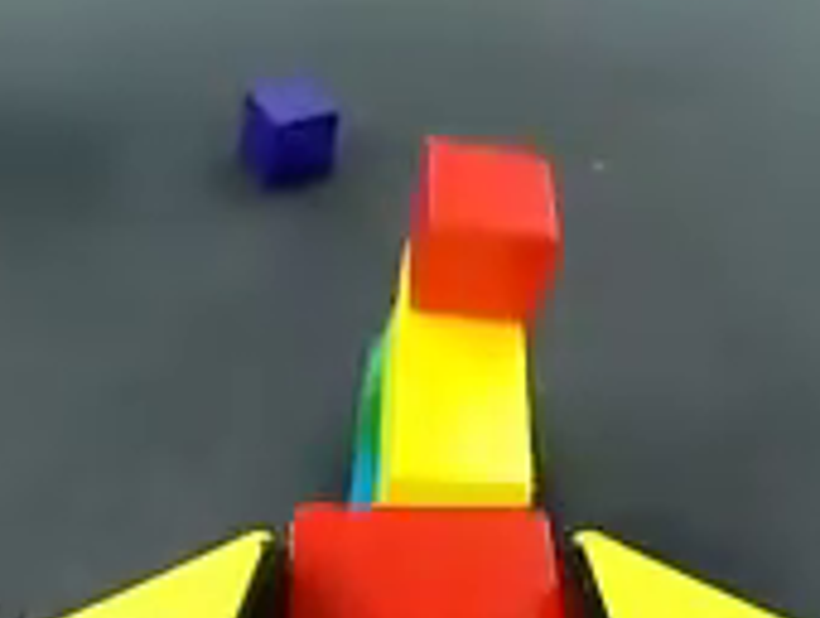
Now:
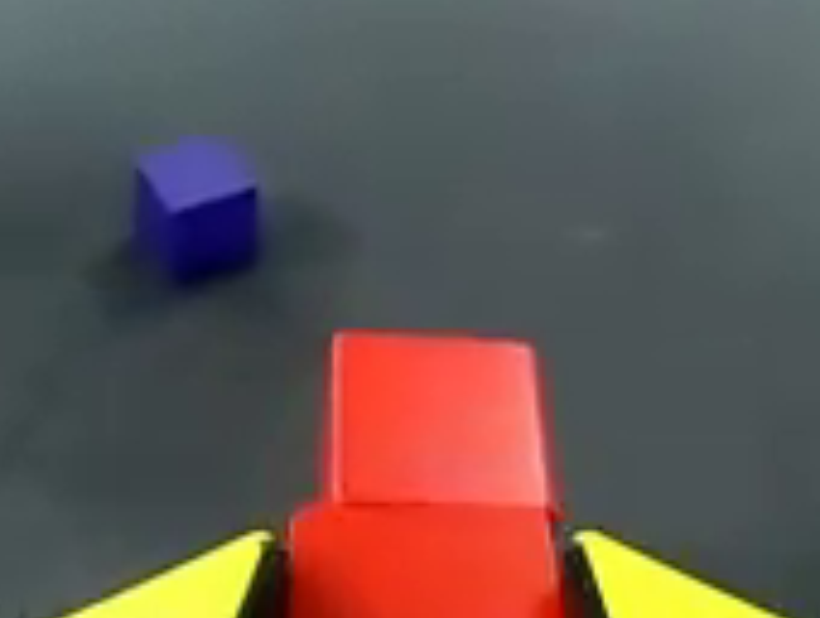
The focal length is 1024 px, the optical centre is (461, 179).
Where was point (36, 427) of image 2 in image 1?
[163, 282]
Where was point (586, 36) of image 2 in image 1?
[596, 37]
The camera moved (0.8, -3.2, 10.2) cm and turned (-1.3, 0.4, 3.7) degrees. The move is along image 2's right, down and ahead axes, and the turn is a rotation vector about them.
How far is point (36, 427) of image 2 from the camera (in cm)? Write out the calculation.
Same point in image 1: (163, 282)
Lens distortion: too large to triangulate
Depth by eye ≈ 26.0 cm
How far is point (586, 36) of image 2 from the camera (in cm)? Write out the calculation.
Same point in image 1: (596, 37)
Lens distortion: small
Corrected for the turn = (596, 37) rotated by (1.3, -0.4, -3.7) degrees = (579, 5)
Disparity in y = 5 - 36 = -31 px
Pixels from centre = 5 - 179 = -174 px
Depth = (focal length * move down - pixels from centre * move ahead) / disparity = (1024 * (-3.2) - (-174) * 10.2) / (-31) = (-3276.8 - (-1774.8)) / (-31) = -1502 / (-31) = 48.5 cm
